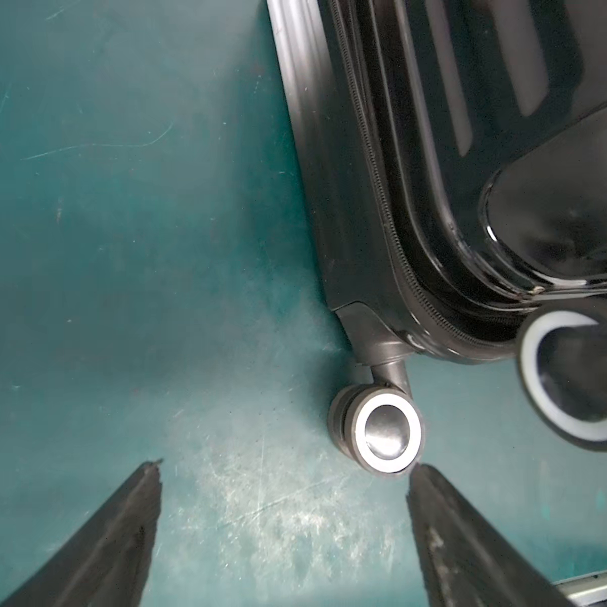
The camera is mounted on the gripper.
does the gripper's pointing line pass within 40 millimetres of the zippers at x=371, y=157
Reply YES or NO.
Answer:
NO
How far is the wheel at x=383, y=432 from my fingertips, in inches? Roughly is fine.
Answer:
6 inches
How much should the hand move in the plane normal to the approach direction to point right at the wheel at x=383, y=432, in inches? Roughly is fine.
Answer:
2 inches to the right and 3 inches down
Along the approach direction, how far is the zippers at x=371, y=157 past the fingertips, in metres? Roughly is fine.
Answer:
0.14 metres
